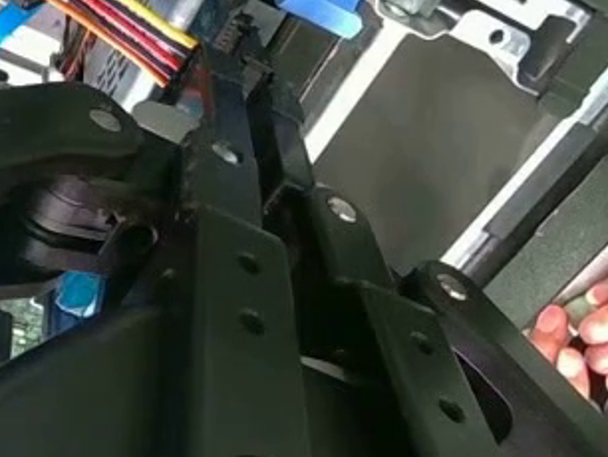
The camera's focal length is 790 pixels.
Let me know the depth of pixel 243,34. Use centimeters. Round it. Answer in JSON.
Answer:
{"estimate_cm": 16}
Find the distance between pixel 467,295 and the camera. Use centimeters. Round it. Answer in JSON.
Answer:
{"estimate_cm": 13}
How far is pixel 283,153 from me, looking through this camera, in centimeters? Round it. Answer in JSON.
Answer:
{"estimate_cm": 14}
How far into the scene is pixel 245,68, counting from the camera, in centimeters? Round it. Answer in JSON.
Answer:
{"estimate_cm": 16}
Between pixel 243,34 and pixel 283,153, what's the distance, in centimeters? Round it. Answer in JSON.
Answer:
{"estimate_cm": 3}
Distance from camera: which is greater, pixel 312,390 or pixel 303,28? Answer in JSON.
Answer:
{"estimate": "pixel 303,28"}
